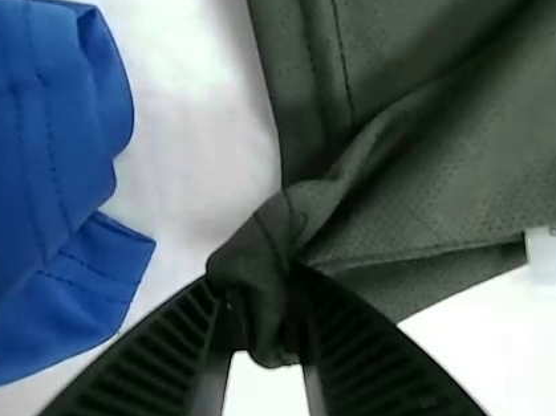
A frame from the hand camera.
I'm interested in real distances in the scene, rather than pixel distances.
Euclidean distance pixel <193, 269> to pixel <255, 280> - 34 mm.
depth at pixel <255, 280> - 123 mm.
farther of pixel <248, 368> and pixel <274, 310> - Pixel <248, 368>.
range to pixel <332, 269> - 133 mm.
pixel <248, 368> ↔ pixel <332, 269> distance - 44 mm.
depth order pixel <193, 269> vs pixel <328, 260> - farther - Pixel <193, 269>.
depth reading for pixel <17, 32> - 123 mm.
